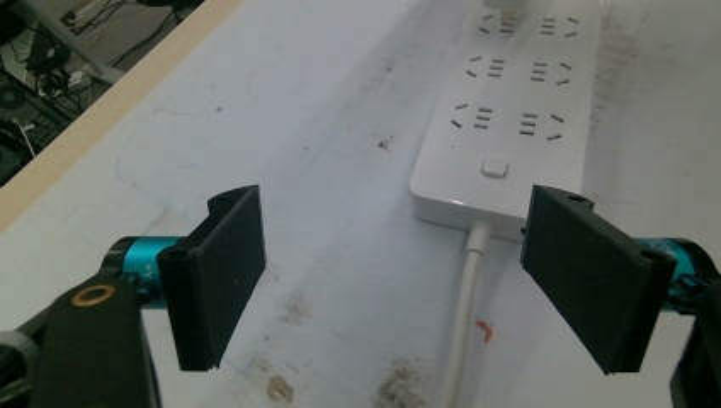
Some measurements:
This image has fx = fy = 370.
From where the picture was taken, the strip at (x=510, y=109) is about 21.8 cm away.
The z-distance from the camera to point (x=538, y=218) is 10.3 cm.
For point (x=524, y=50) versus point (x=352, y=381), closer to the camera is point (x=352, y=381).
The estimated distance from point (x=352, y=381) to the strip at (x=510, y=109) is 17.7 cm.
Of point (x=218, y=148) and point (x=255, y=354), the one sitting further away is point (x=218, y=148).
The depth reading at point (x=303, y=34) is 34.4 cm.
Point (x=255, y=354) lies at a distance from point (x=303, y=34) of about 27.9 cm.
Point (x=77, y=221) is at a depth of 29.1 cm.
